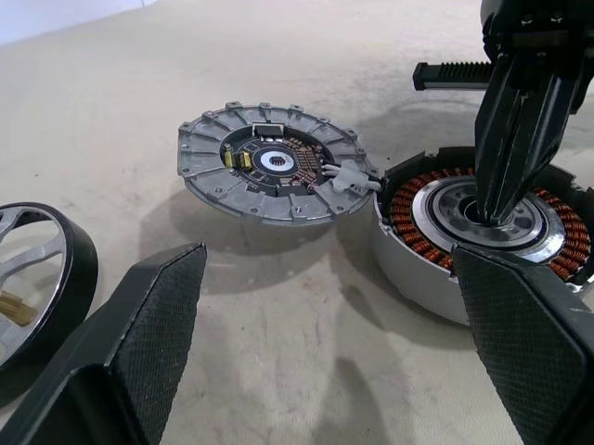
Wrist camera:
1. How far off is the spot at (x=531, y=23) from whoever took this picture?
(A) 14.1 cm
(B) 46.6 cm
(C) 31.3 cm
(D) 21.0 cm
A
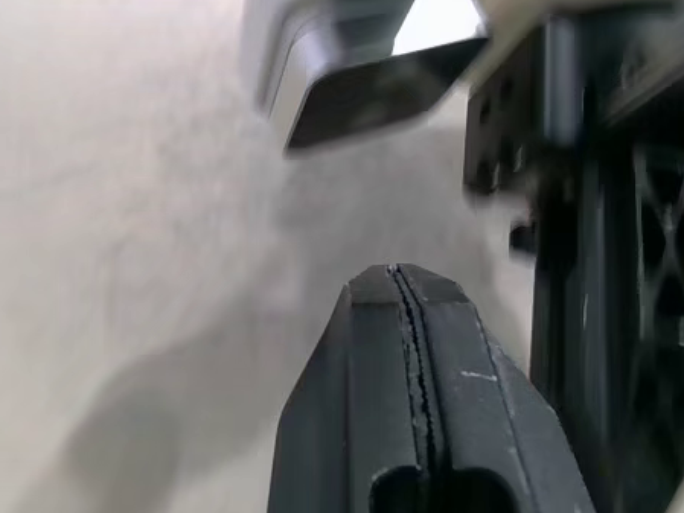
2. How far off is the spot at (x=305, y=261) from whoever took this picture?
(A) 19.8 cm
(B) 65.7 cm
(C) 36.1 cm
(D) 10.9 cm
A
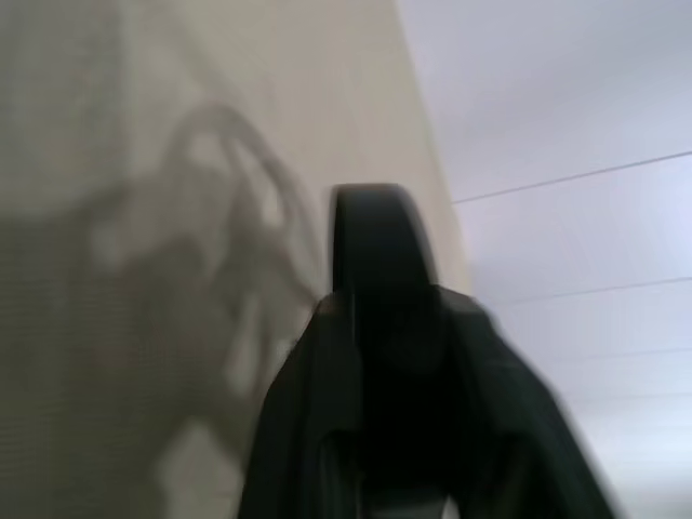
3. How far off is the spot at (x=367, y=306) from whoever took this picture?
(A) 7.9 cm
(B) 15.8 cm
A
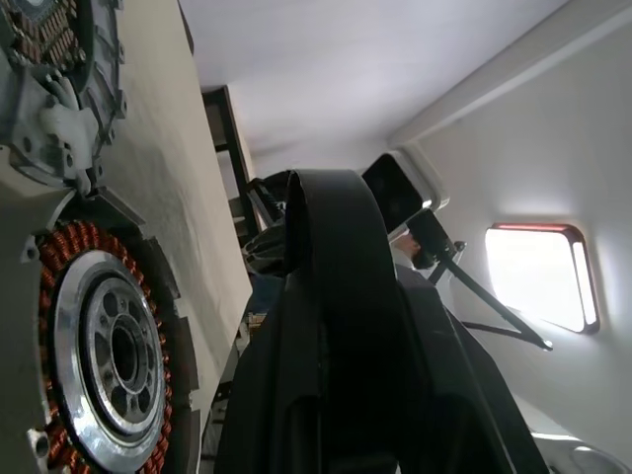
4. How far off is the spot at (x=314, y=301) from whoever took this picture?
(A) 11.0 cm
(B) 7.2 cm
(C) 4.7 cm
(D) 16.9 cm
B
